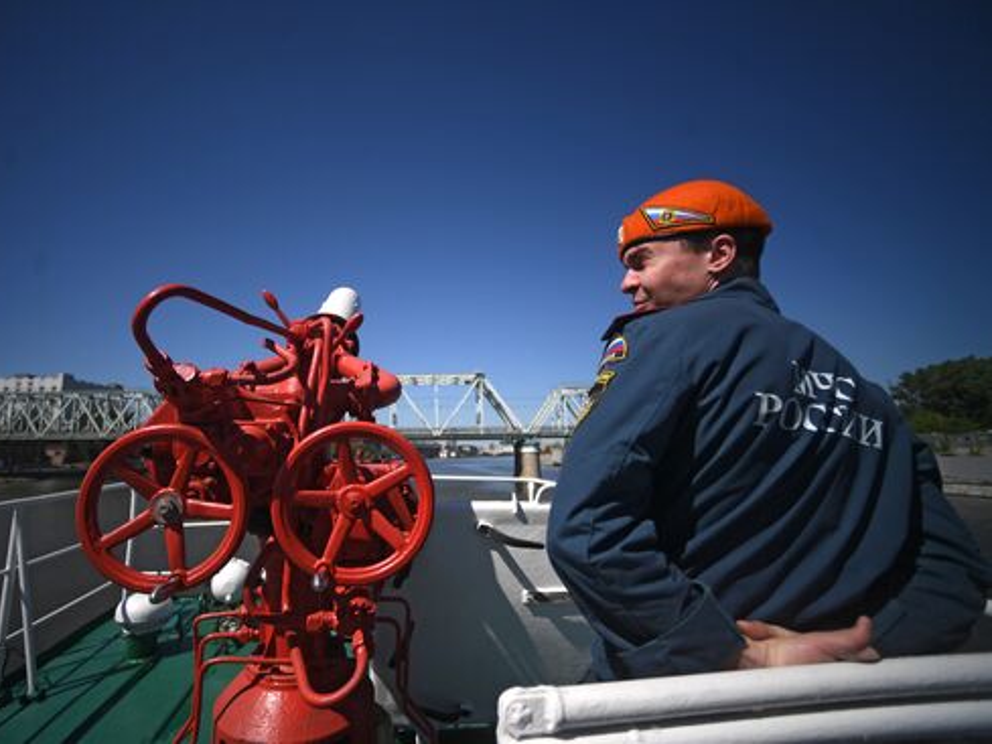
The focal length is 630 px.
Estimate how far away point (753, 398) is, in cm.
90.5
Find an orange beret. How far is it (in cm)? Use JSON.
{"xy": [692, 213], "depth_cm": 109.0}
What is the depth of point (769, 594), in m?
0.89
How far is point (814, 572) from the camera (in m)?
0.88
